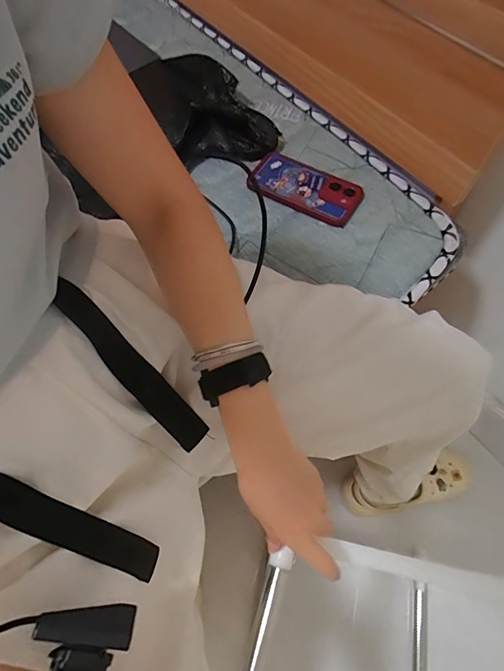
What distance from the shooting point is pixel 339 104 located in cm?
63.2

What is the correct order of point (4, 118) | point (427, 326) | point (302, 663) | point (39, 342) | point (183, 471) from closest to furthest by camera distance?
point (4, 118), point (39, 342), point (183, 471), point (427, 326), point (302, 663)

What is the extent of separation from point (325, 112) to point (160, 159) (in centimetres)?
47.5

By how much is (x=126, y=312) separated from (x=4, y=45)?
206mm

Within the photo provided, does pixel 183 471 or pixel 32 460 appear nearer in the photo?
pixel 32 460

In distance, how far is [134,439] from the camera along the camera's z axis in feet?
1.192

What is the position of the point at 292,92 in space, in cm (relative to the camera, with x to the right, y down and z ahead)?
(6.9, -41.4, 68.5)

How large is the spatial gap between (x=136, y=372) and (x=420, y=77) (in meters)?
0.518

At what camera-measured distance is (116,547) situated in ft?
1.198

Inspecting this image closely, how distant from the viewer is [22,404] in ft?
0.992

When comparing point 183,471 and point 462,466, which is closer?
point 183,471

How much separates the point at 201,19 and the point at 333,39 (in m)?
0.332

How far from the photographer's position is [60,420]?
318mm

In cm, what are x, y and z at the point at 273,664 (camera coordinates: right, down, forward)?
(3.7, 57.4, 70.1)

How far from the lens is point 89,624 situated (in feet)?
0.991

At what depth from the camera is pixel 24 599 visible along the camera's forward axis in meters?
0.332

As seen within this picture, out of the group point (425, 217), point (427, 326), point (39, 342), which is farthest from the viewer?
point (425, 217)

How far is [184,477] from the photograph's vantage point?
1.342 ft

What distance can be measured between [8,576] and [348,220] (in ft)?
1.823

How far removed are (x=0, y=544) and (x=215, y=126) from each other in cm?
60.5

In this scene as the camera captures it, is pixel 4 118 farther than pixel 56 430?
No

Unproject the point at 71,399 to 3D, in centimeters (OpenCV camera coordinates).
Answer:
(-14.2, 5.0, 31.7)

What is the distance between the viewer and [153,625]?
386 mm
